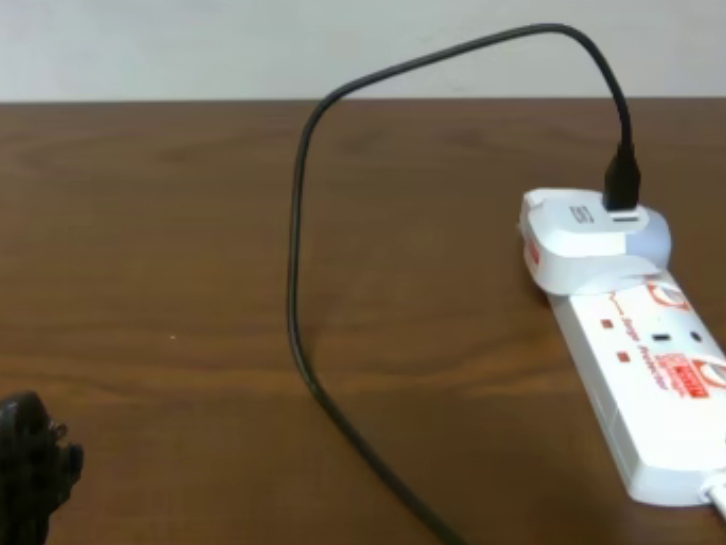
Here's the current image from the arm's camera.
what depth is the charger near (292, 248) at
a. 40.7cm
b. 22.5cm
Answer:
a.
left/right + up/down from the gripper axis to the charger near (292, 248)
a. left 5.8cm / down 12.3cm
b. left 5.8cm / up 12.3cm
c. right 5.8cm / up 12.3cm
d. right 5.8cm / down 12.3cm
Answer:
a.
